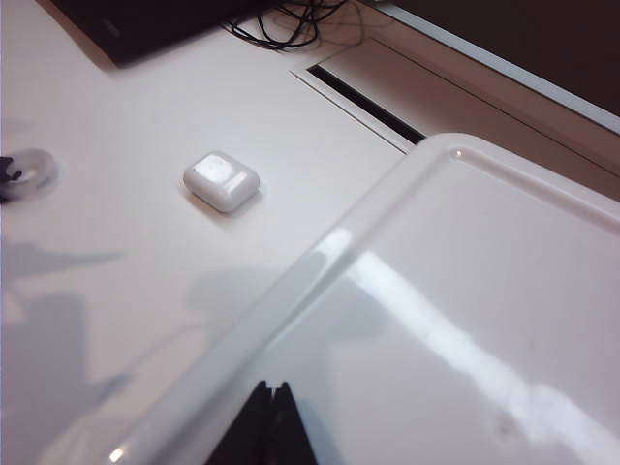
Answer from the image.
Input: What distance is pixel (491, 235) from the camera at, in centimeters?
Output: 32.1
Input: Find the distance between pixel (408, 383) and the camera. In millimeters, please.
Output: 260
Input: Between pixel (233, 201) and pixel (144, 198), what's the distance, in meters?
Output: 0.078
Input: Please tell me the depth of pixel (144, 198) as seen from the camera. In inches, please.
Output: 14.2
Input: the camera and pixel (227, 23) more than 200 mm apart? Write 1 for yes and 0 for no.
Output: 1
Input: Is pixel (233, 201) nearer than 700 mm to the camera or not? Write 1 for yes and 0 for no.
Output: 1
